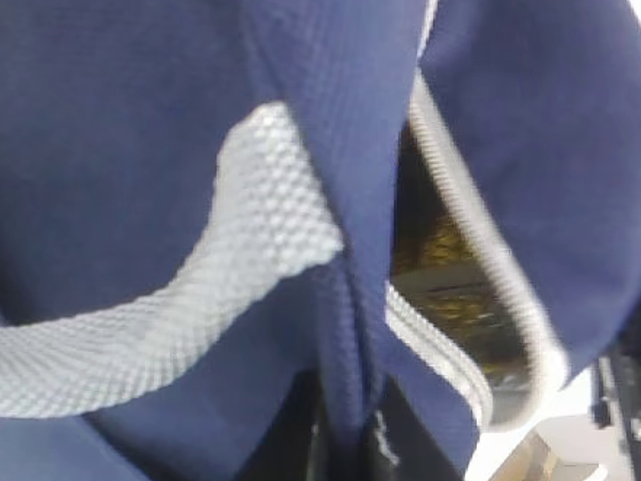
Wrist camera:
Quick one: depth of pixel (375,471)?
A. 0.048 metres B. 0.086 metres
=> B. 0.086 metres
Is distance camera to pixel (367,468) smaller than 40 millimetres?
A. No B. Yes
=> A. No
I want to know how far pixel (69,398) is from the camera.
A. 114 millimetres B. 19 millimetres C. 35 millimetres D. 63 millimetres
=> A. 114 millimetres
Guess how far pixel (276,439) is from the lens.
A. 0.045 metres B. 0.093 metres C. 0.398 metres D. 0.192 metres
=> B. 0.093 metres
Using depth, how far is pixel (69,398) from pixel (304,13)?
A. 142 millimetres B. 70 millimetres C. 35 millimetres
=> B. 70 millimetres
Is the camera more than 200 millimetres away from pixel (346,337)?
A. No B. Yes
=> A. No
